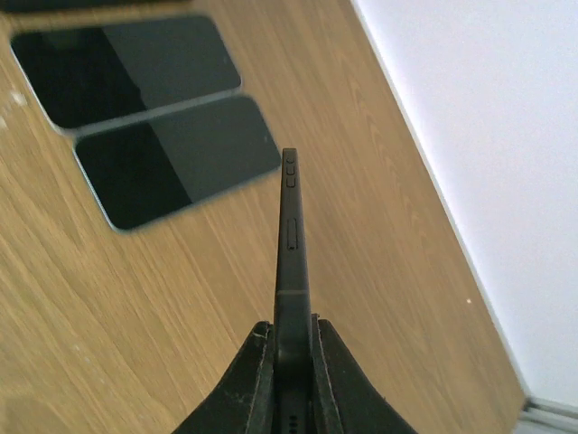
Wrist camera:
* **the phone at [159, 166] longest visible dimension:** 5.6 inches.
* **the phone at [159, 166] grasp width:** 2.6 inches.
* **the phone at [159, 166] distance from lens:** 9.7 inches.
